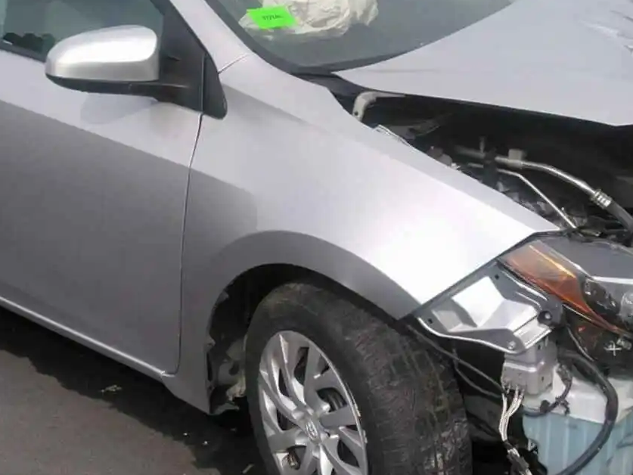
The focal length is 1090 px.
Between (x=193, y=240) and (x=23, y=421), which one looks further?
(x=23, y=421)

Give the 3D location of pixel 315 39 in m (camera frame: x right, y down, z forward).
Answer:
(0.00, -0.58, 3.16)

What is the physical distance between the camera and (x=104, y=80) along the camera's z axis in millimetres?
2923

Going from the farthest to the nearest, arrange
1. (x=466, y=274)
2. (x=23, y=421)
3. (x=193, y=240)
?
(x=23, y=421), (x=193, y=240), (x=466, y=274)

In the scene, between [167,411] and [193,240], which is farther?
[167,411]

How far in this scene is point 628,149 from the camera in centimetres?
311

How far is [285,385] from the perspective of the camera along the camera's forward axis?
2872mm

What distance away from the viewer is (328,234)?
2.63m

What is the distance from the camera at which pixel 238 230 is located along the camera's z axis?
9.26 feet

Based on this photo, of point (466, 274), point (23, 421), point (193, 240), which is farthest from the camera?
point (23, 421)

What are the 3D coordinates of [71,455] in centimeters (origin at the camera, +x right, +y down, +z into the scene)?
(-77, 68, 345)

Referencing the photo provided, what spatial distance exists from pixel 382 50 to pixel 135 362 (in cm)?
119

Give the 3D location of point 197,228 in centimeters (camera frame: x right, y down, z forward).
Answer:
(-32, -3, 294)

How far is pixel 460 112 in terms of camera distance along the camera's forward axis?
2.95m

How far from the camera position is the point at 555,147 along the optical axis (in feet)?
9.94

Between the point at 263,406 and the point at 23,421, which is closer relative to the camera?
the point at 263,406

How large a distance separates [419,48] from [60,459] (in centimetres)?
168

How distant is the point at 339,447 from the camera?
2.77 metres

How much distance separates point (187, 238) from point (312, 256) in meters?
0.46

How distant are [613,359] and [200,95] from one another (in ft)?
4.19

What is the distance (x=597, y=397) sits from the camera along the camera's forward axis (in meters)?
2.55

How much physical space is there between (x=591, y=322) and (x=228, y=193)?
38.4 inches

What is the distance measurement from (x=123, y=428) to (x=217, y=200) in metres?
1.09
